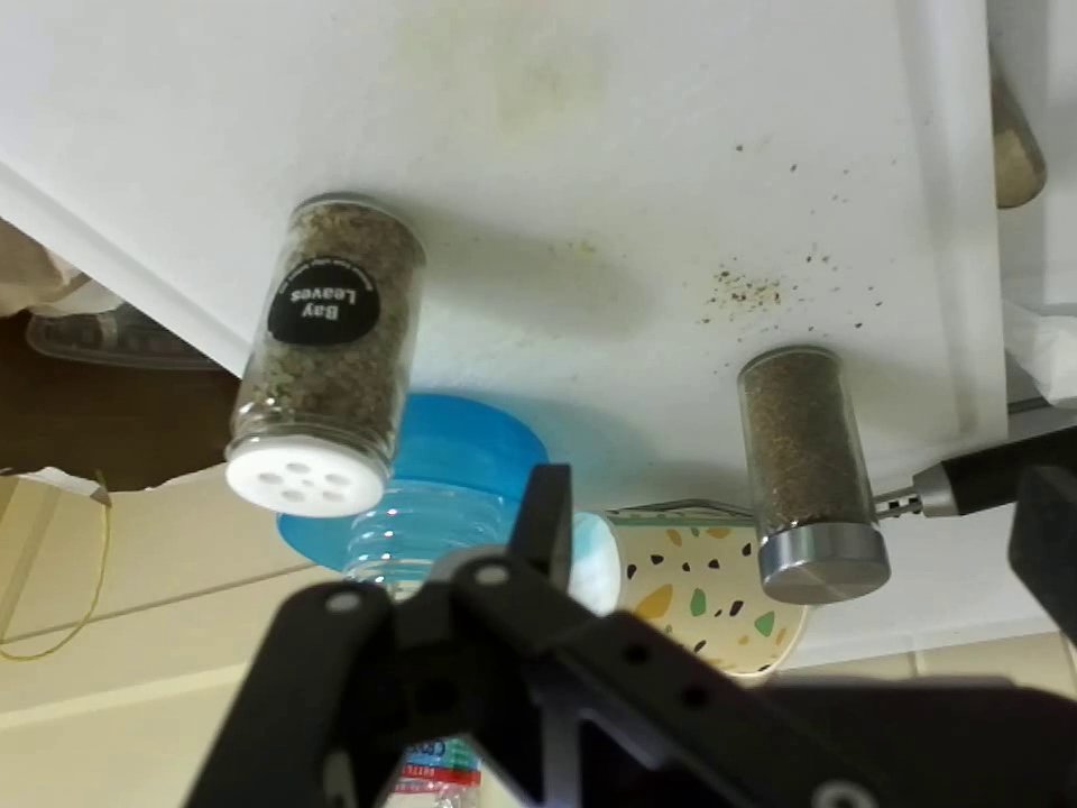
[request] How wide does the hand have to open to take the silver lid at [820, 559]?
[reply] 4.2cm
[request] Range to the silver lid at [820, 559]?
[reply] 27.4cm
